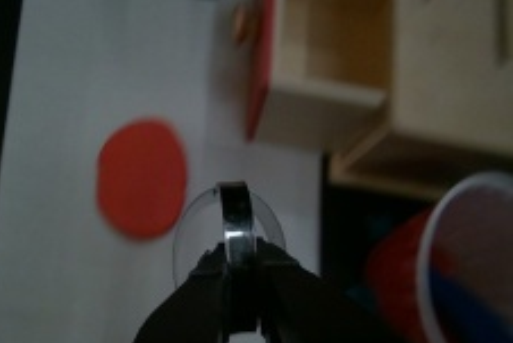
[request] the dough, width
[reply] 6.9 centimetres
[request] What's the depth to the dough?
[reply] 28.8 centimetres
